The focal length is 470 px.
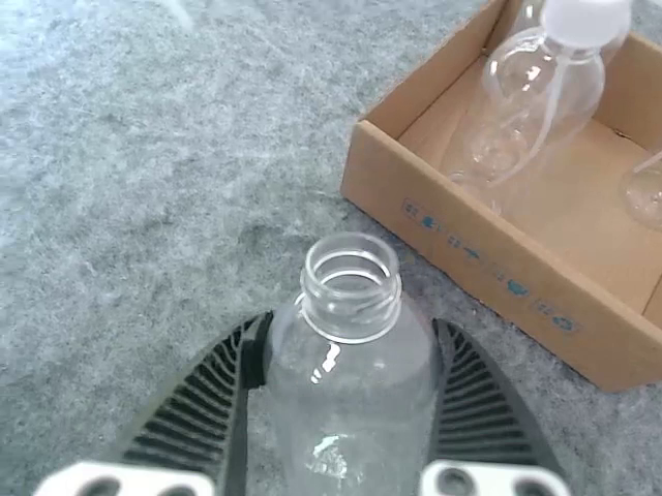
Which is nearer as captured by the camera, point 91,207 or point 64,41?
point 91,207

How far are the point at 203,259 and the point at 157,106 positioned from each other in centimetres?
11.8

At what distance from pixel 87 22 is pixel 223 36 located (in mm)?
96

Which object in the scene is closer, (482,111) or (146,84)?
(482,111)

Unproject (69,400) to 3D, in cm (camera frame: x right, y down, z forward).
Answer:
(-12.1, 6.8, 20.9)

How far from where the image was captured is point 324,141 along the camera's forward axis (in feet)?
0.996

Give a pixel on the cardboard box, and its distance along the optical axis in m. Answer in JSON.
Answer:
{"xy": [487, 268], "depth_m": 0.228}

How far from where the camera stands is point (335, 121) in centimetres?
31.4

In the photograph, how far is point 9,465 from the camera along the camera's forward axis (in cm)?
19.3

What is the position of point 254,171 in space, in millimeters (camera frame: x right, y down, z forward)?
(-52, -48, 284)

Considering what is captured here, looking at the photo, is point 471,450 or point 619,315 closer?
point 471,450

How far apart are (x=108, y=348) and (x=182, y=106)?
16.2cm

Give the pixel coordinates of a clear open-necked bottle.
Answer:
(345, 362)

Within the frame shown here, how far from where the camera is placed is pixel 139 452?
0.272 ft

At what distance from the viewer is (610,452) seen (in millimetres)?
228

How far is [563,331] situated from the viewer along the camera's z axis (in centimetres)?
22.4

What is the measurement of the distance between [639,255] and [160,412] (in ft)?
0.940

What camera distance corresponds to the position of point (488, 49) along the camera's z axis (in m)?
0.330

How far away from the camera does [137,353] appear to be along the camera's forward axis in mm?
223
